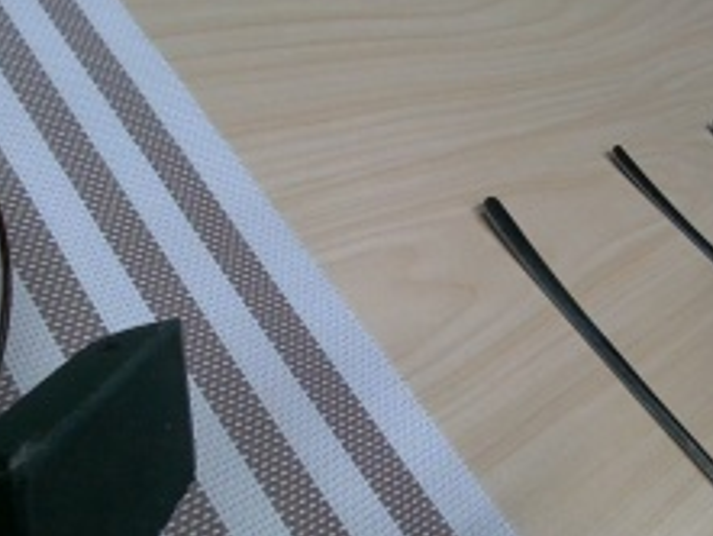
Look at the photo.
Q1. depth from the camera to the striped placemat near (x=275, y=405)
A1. Roughly 17.4 centimetres.

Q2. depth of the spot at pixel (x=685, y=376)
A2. Roughly 22.5 centimetres.

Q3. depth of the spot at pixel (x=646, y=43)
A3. Roughly 38.6 centimetres.

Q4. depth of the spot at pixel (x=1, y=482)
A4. Roughly 6.0 centimetres.

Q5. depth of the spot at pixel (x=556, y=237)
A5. Roughly 25.1 centimetres.

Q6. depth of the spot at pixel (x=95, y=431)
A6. Roughly 7.1 centimetres.

